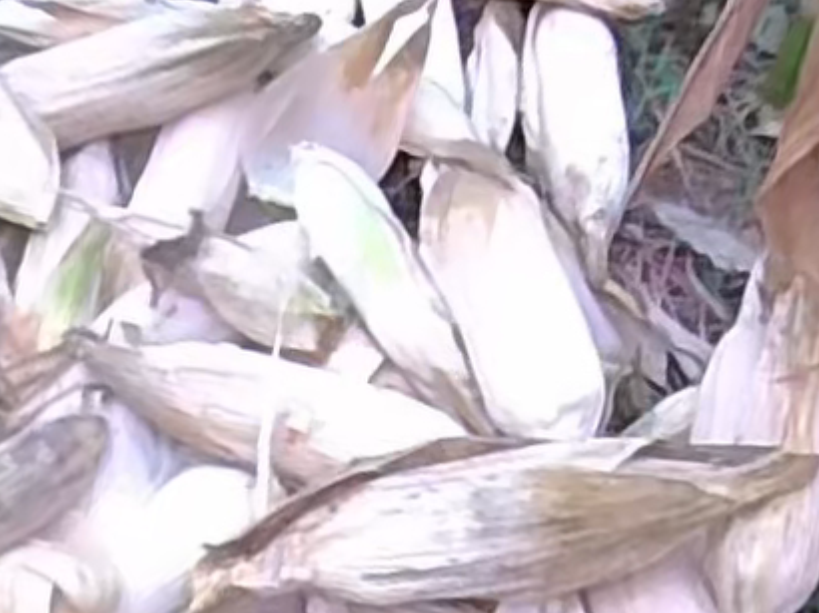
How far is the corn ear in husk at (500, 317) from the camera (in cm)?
84.8
